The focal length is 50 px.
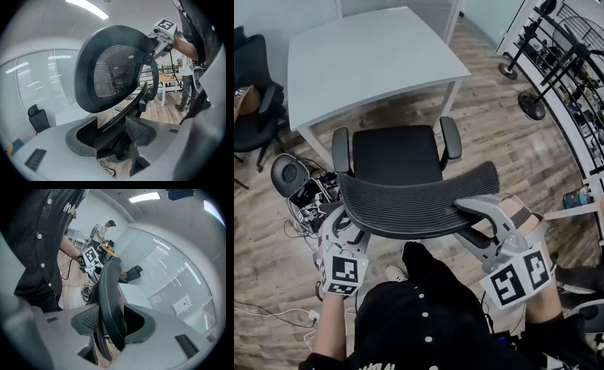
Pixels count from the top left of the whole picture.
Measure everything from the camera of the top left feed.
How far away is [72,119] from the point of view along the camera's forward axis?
0.533 meters

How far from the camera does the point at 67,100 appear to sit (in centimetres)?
108.8

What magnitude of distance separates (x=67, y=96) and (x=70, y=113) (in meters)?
0.655

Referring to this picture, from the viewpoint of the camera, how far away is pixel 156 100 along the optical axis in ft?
4.556

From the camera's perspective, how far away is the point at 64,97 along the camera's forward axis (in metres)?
1.020

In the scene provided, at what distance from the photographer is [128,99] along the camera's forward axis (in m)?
2.080

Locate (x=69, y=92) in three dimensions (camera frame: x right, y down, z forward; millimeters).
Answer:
(-1097, 58, 1144)

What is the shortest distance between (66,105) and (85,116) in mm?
948

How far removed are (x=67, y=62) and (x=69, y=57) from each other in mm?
196

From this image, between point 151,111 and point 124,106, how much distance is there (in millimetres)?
870

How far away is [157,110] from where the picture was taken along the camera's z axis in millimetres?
1061

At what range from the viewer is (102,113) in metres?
1.697

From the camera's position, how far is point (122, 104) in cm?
190.1

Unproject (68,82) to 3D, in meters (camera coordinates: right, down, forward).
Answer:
(-1.137, -0.205, 1.126)
